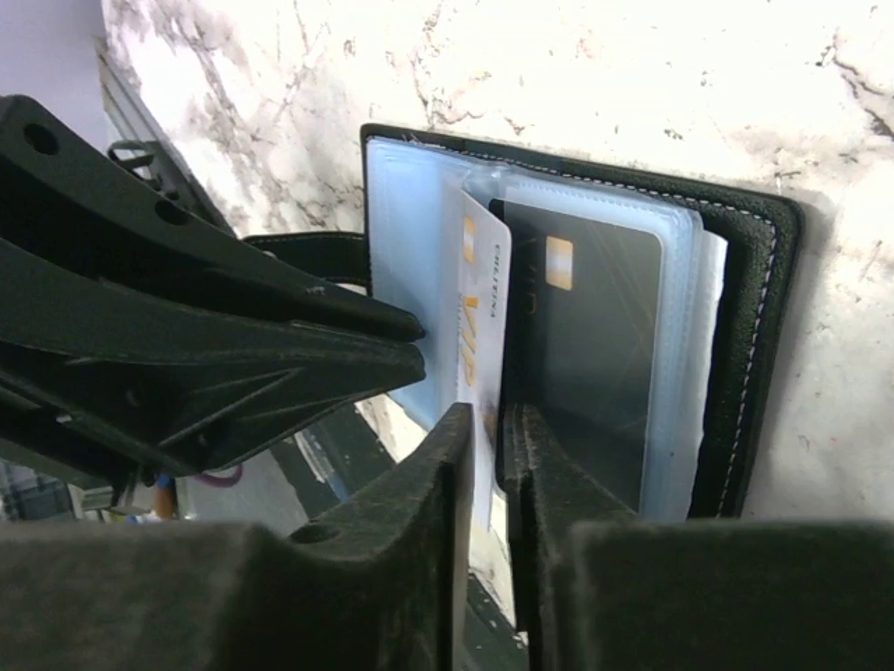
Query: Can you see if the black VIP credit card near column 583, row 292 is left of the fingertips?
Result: no
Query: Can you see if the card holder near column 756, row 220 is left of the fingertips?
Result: no
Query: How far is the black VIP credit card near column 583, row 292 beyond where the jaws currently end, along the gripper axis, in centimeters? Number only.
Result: 1.2
